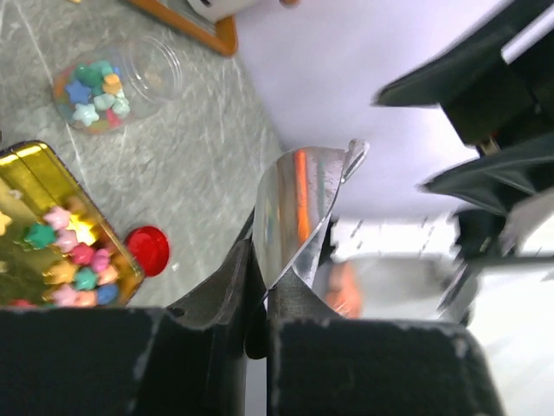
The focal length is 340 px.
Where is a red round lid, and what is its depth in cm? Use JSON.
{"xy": [147, 243], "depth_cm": 42.4}
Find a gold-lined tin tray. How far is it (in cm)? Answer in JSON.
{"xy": [37, 184], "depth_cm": 30.8}
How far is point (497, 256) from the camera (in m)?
0.48
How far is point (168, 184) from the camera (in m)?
0.47
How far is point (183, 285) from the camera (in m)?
0.47
